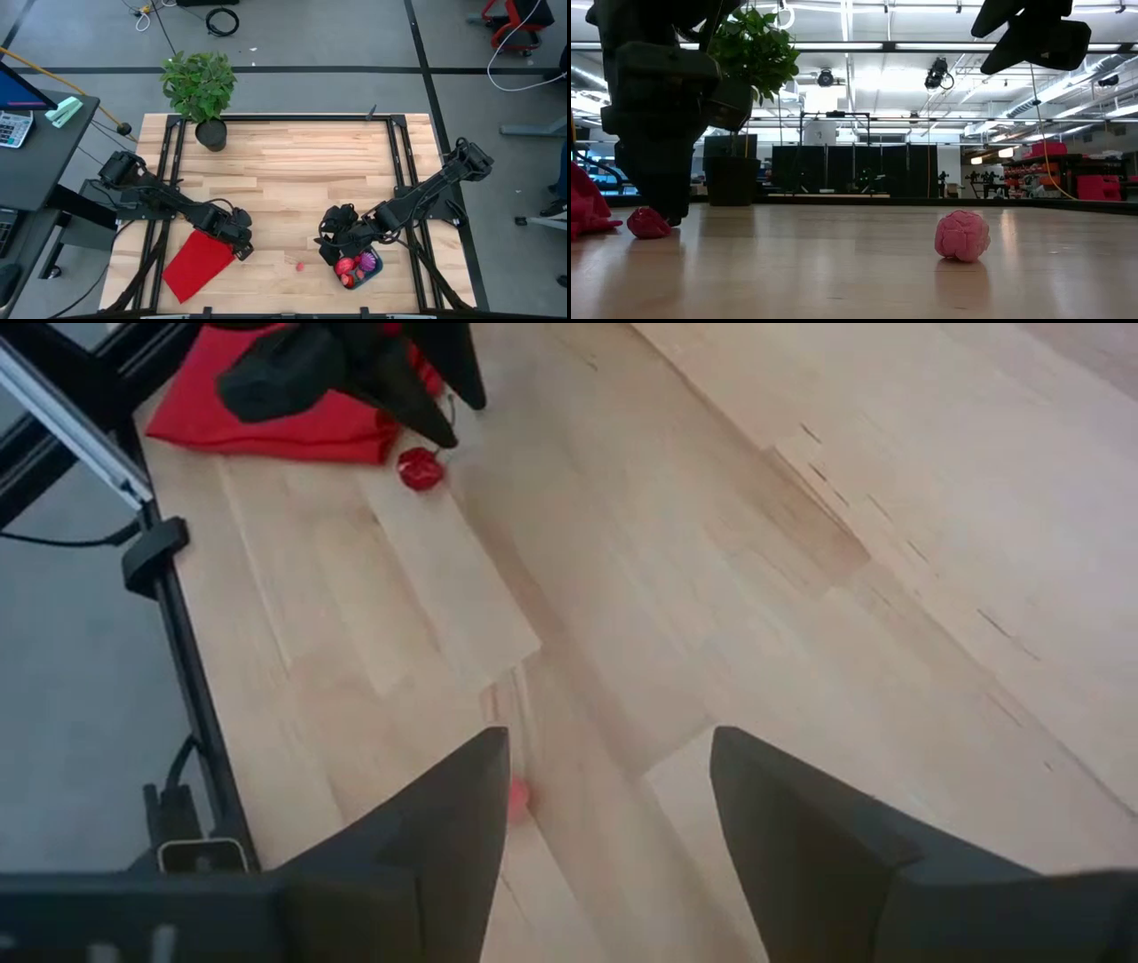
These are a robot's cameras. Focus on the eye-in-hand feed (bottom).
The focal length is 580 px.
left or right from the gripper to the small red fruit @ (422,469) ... left
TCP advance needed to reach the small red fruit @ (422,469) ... 253 millimeters
